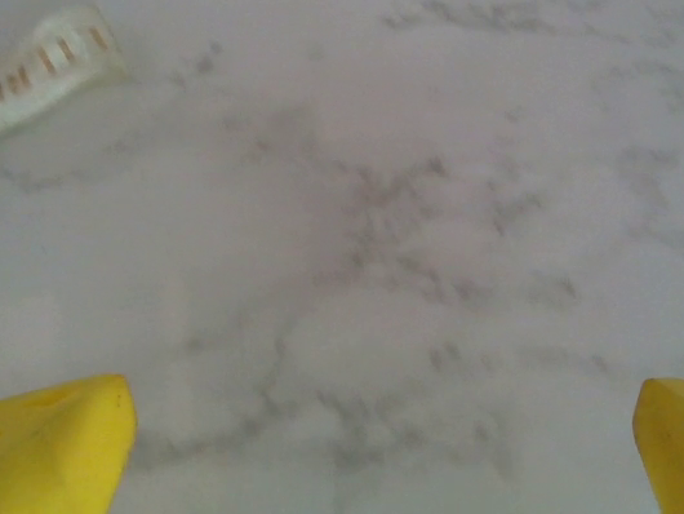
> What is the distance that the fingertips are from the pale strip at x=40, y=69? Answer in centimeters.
Looks like 15.3 centimeters.
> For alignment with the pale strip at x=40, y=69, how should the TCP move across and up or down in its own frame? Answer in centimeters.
Move the gripper 11.1 centimeters to the left and 4.5 centimeters up.
